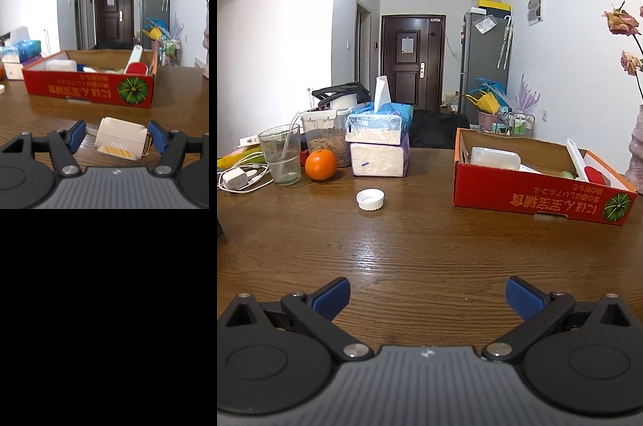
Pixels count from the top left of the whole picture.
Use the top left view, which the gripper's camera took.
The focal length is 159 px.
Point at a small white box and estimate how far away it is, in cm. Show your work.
Location: (121, 138)
Edge pixels: (97, 132), (144, 144)
Span in pixels = sqrt((144 - 97)**2 + (144 - 132)**2) = 49 px
Actual span ~ 3.9 cm
Distance = focal length * actual span / span in pixels = 159 * 3.9 / 49 = 12.7 cm
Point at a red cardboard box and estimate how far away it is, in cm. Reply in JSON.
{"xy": [85, 86], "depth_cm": 32.4}
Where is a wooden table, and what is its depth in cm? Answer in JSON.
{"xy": [191, 102], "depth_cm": 32.5}
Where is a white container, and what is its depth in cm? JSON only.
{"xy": [61, 65], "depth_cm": 41.0}
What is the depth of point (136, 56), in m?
0.440
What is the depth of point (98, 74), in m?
0.303
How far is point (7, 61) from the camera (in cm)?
45.6
